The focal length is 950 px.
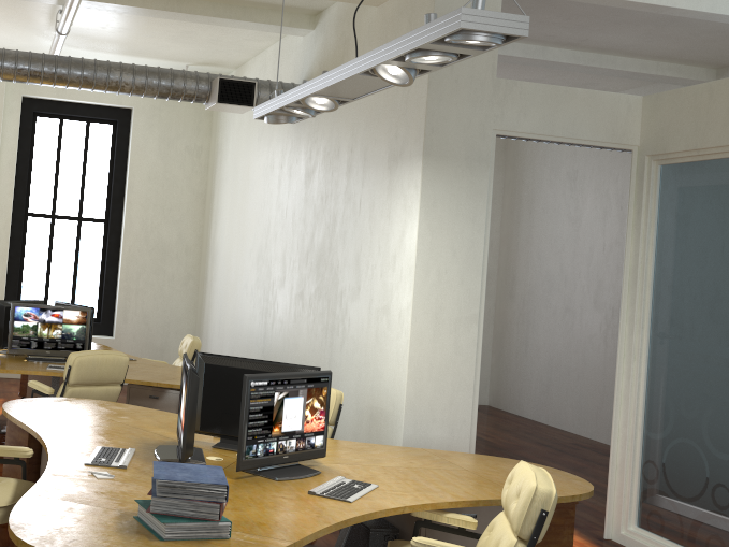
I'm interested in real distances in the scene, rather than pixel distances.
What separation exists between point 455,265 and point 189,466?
142 inches

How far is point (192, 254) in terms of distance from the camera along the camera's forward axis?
13.6 metres

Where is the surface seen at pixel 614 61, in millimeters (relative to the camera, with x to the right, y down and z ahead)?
(2648, -2307, 11033)

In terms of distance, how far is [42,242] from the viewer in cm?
2007

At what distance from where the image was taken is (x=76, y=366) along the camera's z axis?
25.2ft

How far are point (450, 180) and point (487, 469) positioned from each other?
2202 millimetres

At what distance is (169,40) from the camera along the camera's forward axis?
36.1 feet

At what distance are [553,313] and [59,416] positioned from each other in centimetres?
907

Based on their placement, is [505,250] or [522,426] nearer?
[522,426]

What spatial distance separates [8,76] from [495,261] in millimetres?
8757

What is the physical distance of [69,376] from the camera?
7701mm

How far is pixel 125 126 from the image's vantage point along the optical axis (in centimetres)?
1330

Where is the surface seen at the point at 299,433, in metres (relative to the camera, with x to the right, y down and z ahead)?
(-0.37, 0.90, 5.44)

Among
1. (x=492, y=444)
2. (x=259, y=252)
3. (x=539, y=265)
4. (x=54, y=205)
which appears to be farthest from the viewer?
(x=539, y=265)

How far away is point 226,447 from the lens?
5786 mm

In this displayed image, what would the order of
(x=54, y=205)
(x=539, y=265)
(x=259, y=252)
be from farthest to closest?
(x=539, y=265) → (x=54, y=205) → (x=259, y=252)

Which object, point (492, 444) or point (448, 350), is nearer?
point (448, 350)

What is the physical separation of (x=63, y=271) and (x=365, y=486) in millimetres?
16610

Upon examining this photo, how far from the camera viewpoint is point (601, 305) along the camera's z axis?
13.1 metres

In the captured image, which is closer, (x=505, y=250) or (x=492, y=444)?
(x=492, y=444)

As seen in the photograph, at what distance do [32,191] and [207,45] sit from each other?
10193 millimetres

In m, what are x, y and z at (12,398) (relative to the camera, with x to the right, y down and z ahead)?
(-4.21, 1.53, 11.02)

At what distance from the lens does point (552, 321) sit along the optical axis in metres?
14.0
